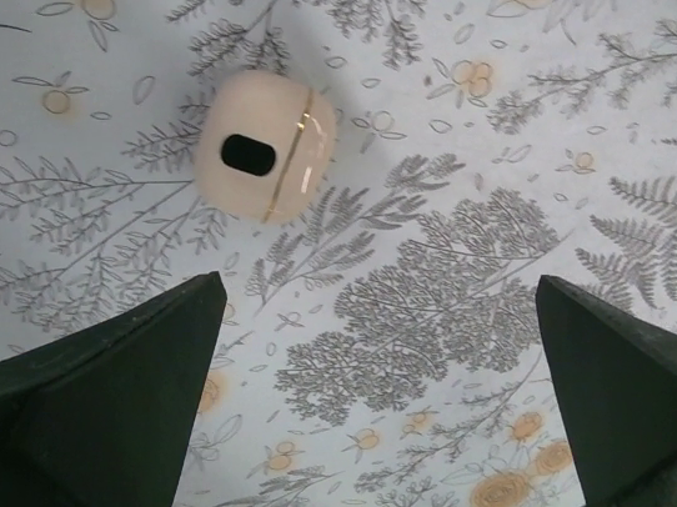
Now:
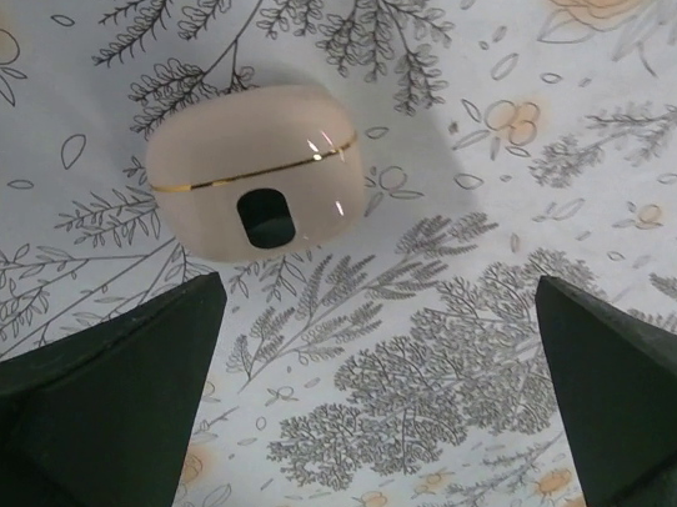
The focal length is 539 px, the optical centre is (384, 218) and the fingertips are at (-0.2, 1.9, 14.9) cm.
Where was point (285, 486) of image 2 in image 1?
[289, 419]
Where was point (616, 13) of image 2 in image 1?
out of view
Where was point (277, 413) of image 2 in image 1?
[285, 340]
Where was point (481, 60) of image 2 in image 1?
[446, 28]
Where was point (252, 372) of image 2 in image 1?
[266, 296]
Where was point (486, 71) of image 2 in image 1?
[450, 37]
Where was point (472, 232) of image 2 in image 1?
[445, 171]
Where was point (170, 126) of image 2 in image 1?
[217, 76]
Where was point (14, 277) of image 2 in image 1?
[84, 197]
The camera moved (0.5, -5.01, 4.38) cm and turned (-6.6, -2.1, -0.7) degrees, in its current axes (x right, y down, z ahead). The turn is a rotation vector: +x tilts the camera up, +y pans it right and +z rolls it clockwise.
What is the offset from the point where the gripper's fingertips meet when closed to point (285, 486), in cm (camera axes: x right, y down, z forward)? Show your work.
Same point in image 1: (289, 419)
Lens distortion: small
Corrected for the turn = (289, 419) rotated by (6.6, 2.1, 0.7) degrees = (310, 349)
Parallax in y = 349 − 486 = -137 px
Pixels from centre = 349 − 218 = 131 px
Depth = (focal length × move down − pixels from centre × move ahead) ÷ parallax = (539 × (-5.01) − 131 × 4.38) ÷ (-137) = (-2700.39 − 573.78) ÷ (-137) = -3274.17 ÷ (-137) = 23.9 cm
Right of the camera = (x − centre x) × depth ÷ focal length = (285 − 384) × 23.9 ÷ 539 = -4.4 cm
Down from the camera = (y − centre y) × depth ÷ focal length = (486 − 218) × 23.9 ÷ 539 = 11.9 cm
From the fingertips = (right, down, depth) − fingertips = (-4.4, 11.9, 23.9) − (-0.2, 1.9, 14.9) = (-4.2, 10.0, 9.0) cm
Would the fingertips close on that exact spot? no
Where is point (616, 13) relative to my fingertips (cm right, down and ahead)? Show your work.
Same point in image 1: out of view, so can't triangulate
Depth ≈ 14.6 cm
Right of the camera = (x − centre x) × depth ÷ focal length = (616 − 384) × 14.6 ÷ 539 = 6.3 cm
Down from the camera = (y − centre y) × depth ÷ focal length = (13 − 218) × 14.6 ÷ 539 = -5.6 cm
From the fingertips = (right, down, depth) − fingertips = (6.3, -5.6, 14.6) − (-0.2, 1.9, 14.9) = (6.5, -7.5, -0.3) cm
Would the fingertips close on that exact spot? no
